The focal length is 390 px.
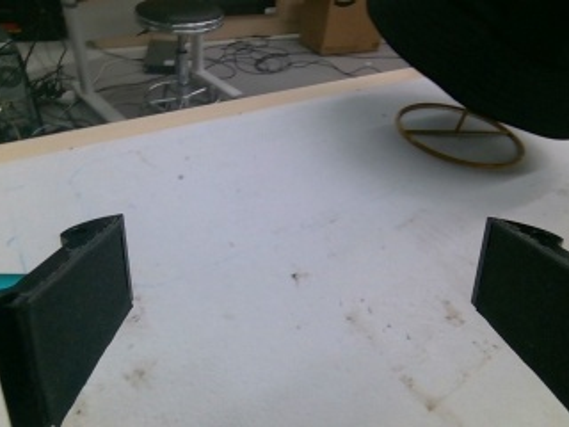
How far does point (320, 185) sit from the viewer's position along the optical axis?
388 millimetres

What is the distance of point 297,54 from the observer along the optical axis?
2.551m

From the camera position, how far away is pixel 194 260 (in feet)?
0.966

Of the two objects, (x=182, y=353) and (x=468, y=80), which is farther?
(x=468, y=80)

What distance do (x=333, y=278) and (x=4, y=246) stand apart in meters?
0.252

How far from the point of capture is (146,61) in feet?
6.798

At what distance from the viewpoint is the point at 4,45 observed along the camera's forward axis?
131.1 centimetres

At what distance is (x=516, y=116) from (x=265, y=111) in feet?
0.901

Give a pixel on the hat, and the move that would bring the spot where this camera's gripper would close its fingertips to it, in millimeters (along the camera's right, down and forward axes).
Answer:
(500, 54), offset (194, -154, 249)

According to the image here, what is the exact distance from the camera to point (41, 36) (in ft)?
7.125

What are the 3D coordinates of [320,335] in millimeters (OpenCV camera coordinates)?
(24, 81, 259)

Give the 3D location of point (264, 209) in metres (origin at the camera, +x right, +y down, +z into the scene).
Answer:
(-0.019, -0.004, 0.350)

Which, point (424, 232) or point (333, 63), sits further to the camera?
point (333, 63)

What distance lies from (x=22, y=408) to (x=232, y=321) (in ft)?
0.671

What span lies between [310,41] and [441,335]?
2.679 m

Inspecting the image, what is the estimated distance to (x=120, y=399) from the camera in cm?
21.1

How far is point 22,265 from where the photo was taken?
0.270 meters

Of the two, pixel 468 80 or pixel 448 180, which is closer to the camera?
pixel 468 80
